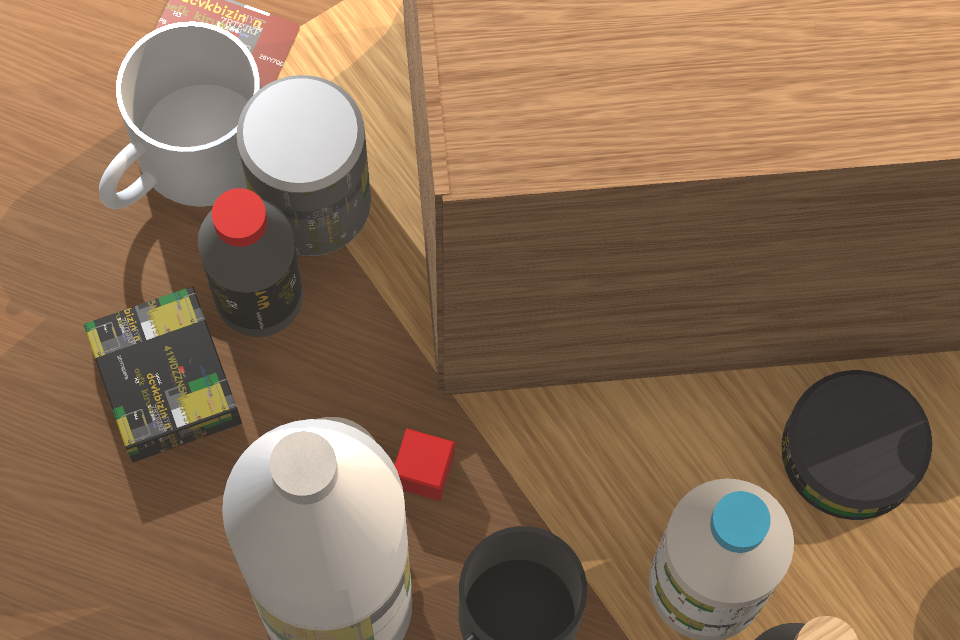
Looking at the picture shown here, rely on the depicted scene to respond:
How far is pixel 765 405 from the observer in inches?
50.71

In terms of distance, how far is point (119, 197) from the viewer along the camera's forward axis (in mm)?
1286

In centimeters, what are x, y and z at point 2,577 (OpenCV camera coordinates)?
(-28.1, 15.1, 124.9)

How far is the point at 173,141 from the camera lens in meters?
1.34

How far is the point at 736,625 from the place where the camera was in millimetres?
1205

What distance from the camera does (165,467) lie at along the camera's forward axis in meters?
1.27

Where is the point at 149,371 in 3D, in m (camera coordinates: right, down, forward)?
(-0.196, 0.031, 1.261)

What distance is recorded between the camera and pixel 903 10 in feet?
3.39

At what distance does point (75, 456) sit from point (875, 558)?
1.577 ft

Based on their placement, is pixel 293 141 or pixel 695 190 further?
pixel 293 141

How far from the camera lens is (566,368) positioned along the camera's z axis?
1260 millimetres

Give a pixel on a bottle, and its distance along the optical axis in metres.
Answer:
(720, 559), 1.121 metres

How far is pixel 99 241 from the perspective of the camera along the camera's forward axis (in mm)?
1319

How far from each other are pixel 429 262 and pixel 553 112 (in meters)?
0.23

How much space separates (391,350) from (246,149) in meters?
0.16

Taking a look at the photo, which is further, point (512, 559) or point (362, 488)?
point (512, 559)

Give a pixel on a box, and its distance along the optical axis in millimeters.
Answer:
[162,374], 1260 millimeters

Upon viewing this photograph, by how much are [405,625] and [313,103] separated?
306 millimetres

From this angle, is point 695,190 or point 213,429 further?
point 213,429
